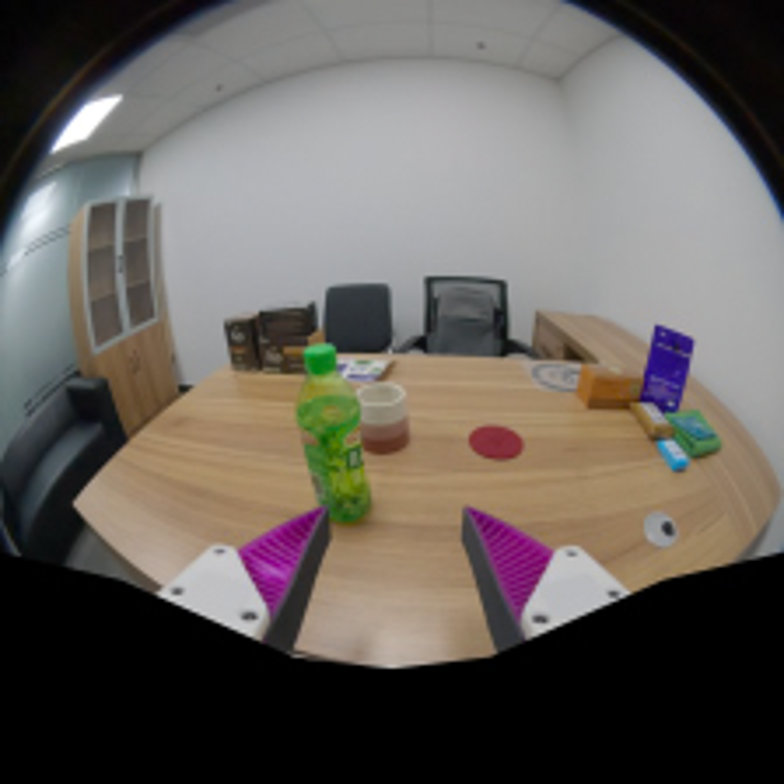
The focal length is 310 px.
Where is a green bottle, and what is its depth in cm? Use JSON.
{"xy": [327, 407], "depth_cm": 27.2}
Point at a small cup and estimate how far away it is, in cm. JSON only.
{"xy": [386, 418], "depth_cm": 42.2}
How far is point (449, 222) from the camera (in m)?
1.57
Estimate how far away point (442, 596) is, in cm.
23.7
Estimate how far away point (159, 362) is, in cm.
198.2
